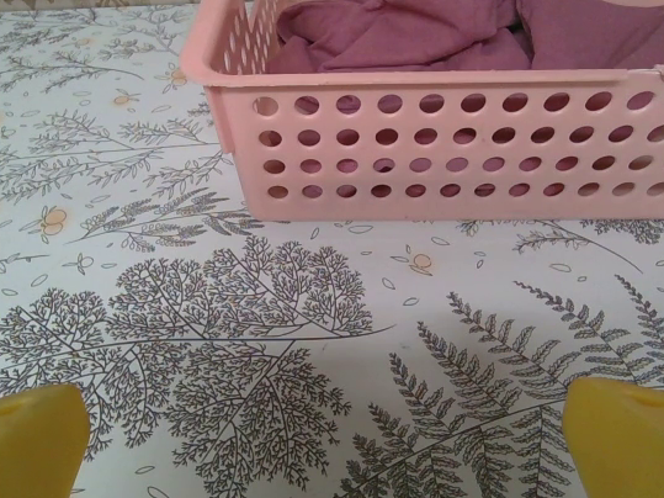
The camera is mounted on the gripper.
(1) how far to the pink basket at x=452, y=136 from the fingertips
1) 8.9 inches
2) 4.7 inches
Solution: 2) 4.7 inches
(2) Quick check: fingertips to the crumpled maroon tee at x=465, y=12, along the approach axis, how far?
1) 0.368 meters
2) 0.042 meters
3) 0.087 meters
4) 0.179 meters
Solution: 4) 0.179 meters
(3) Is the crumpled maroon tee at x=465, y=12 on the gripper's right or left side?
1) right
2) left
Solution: 1) right
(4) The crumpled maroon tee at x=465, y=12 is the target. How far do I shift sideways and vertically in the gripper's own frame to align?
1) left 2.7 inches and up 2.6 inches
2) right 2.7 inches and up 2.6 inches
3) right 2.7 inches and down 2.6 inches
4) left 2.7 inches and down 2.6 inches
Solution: 2) right 2.7 inches and up 2.6 inches
